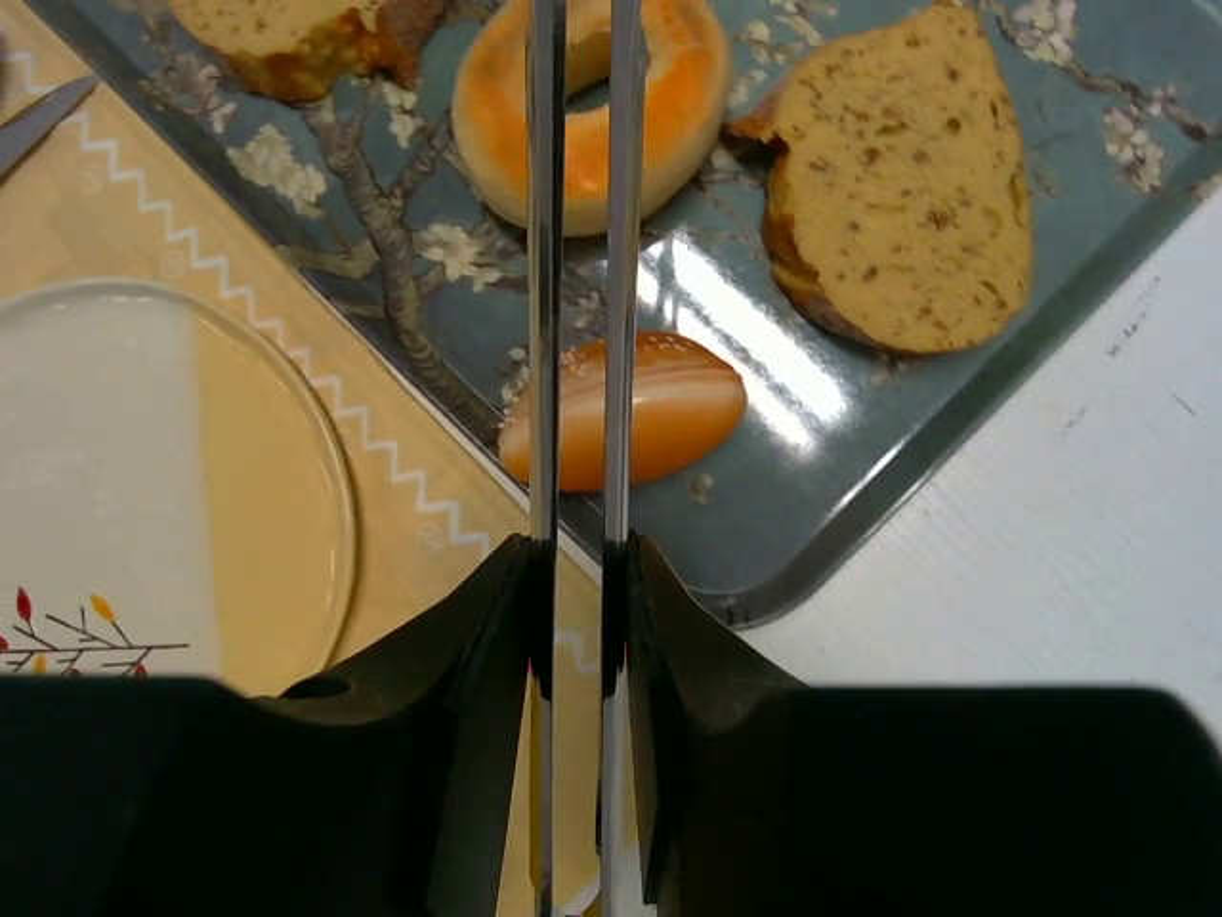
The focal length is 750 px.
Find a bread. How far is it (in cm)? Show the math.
Location: (898, 220)
Edge pixels: (847, 36), (941, 353)
Apparent size = √((941 - 847)² + (353 - 36)²) = 331 px
Real size ≈ 11.0 cm
Depth = focal length · real size / apparent size = 750 · 11.0 / 331 = 24.9 cm
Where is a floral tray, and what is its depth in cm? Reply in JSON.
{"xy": [350, 180], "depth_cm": 29.2}
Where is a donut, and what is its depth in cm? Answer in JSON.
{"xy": [684, 37], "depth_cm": 23.8}
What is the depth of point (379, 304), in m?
0.290
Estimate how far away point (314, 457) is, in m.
0.291
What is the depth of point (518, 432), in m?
0.243
